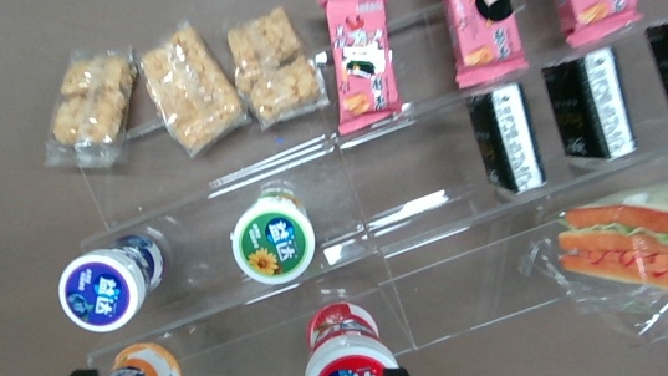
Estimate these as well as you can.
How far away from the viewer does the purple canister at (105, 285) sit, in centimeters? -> It's about 32.4 centimeters away.
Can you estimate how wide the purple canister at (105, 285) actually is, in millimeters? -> I'd estimate 51 millimeters.
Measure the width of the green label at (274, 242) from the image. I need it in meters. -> 0.041 meters
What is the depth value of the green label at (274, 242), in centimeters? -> 31.8 centimeters or so.
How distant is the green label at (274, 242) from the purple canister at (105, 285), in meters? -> It comes to 0.119 meters.
